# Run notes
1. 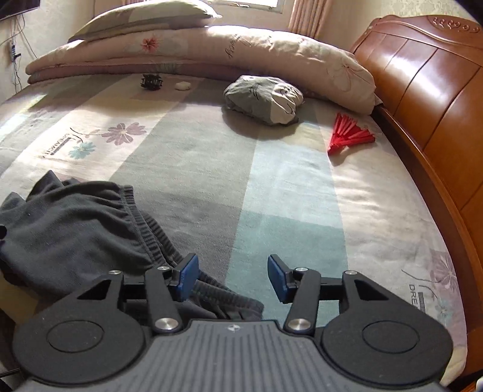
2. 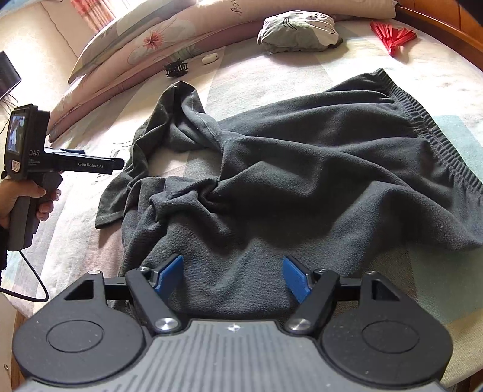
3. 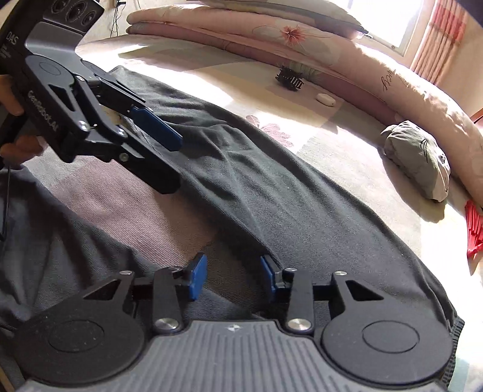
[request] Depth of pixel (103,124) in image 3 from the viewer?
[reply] about 3.8 in
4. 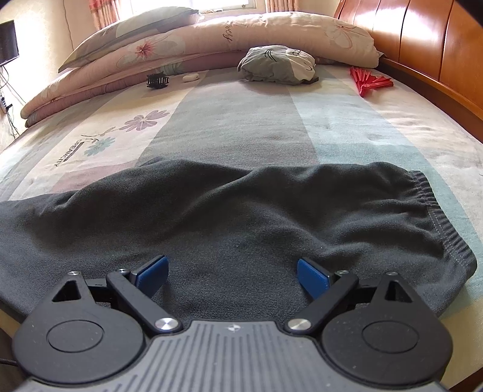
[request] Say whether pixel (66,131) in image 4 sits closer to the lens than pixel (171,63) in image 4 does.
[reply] yes
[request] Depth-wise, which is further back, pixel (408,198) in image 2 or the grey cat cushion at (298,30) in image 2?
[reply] the grey cat cushion at (298,30) in image 2
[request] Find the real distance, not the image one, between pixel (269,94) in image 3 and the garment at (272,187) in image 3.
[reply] about 12.4 in
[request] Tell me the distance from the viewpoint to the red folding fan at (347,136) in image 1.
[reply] about 22.1 in
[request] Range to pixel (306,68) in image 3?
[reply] about 24.2 in
